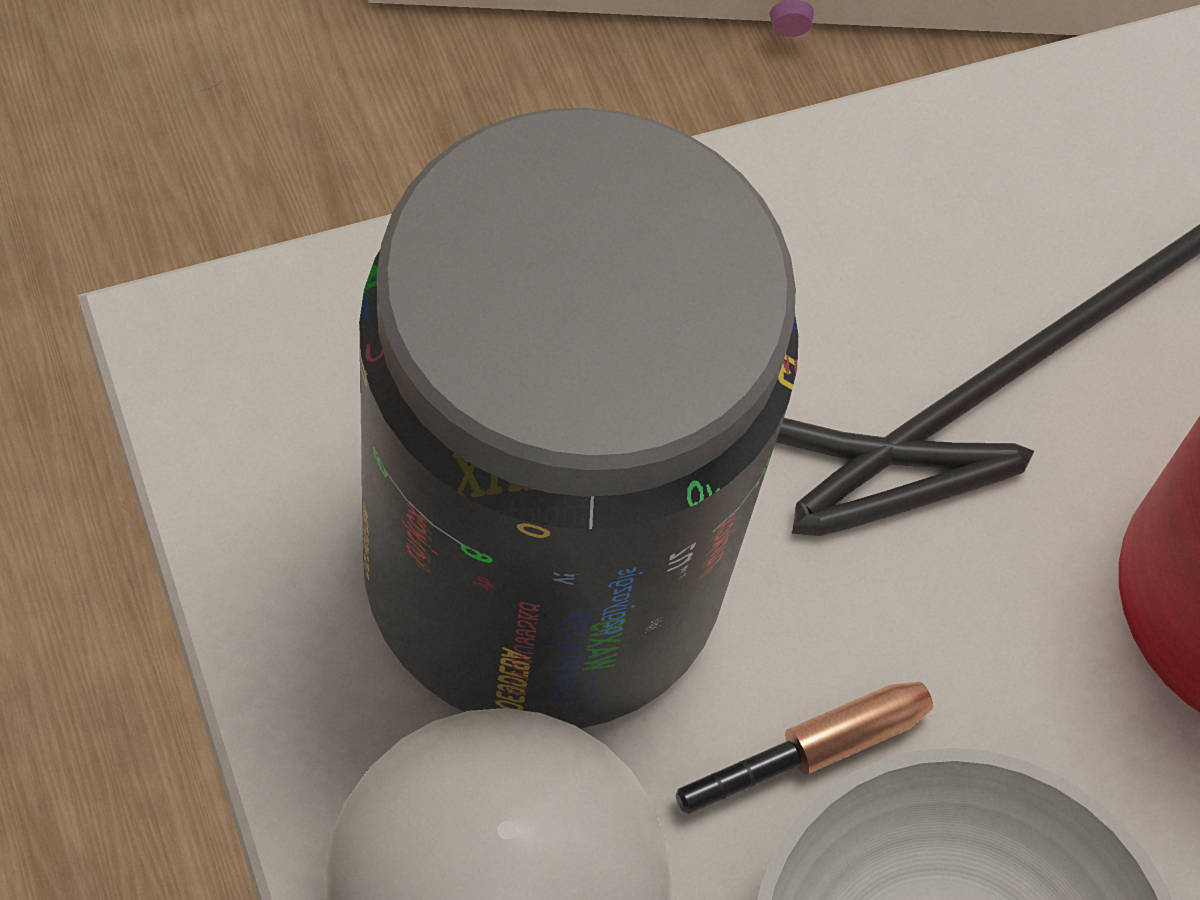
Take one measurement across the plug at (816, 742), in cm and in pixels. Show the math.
Real size ≈ 6.4 cm
Edge pixels: (678, 803), (929, 694)
Size in the image = sqrt((929 - 678)^2 + (803 - 694)^2) = 274 px
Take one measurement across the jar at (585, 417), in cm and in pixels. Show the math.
Real size ≈ 8.0 cm
Edge pixels: (360, 384), (774, 445)
Size in the image = sqrt((774 - 360)^2 + (445 - 384)^2) = 418 px
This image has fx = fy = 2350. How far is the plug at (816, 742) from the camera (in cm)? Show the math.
Distance = focal length * real size / size in the image = 2350 * 6.4 / 274 = 54.9 cm
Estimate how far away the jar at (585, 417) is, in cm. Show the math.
Distance = focal length * real size / size in the image = 2350 * 8.0 / 418 = 45.0 cm
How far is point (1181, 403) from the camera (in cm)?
59.3
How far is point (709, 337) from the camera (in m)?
0.433
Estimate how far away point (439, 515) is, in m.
0.451
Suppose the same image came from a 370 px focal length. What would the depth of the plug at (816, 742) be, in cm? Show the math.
Distance = focal length * real size / size in the image = 370 * 6.4 / 274 = 8.6 cm
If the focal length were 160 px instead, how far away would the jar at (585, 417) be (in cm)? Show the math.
Distance = focal length * real size / size in the image = 160 * 8.0 / 418 = 3.1 cm
